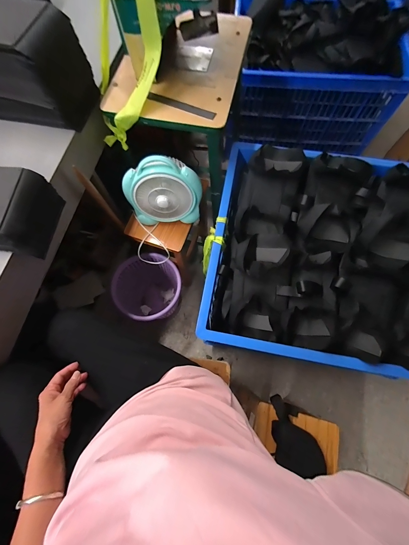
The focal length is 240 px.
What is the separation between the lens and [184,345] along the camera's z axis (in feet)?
3.741

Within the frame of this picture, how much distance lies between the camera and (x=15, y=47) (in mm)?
465

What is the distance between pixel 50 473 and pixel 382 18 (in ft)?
5.809

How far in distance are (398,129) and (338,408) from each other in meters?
2.294

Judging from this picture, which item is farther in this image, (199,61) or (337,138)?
(337,138)

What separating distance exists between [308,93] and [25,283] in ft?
4.389

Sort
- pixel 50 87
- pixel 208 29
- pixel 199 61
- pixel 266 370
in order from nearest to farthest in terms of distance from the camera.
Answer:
pixel 50 87, pixel 208 29, pixel 199 61, pixel 266 370

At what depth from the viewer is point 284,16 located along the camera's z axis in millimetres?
1149

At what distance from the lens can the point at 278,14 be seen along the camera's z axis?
3.822 ft

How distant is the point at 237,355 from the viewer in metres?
1.104

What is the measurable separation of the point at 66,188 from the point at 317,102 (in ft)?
3.876

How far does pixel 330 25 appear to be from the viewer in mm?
1059

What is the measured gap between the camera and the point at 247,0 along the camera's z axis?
1219 millimetres

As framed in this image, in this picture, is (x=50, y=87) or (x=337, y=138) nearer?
(x=50, y=87)

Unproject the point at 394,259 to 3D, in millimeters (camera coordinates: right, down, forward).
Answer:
(440, -29, 554)

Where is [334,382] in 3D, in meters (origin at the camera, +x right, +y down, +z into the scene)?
(0.553, 0.470, 1.022)

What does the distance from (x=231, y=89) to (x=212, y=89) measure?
0.164 ft

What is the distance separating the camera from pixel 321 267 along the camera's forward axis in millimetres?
618

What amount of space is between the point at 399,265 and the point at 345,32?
1170 mm

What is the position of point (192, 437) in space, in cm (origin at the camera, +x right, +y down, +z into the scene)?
(-1.6, 22.2, 32.1)

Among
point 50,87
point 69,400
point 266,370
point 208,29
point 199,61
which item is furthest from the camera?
point 266,370

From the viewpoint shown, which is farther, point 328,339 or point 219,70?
point 219,70

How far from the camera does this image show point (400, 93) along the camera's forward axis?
1050 mm
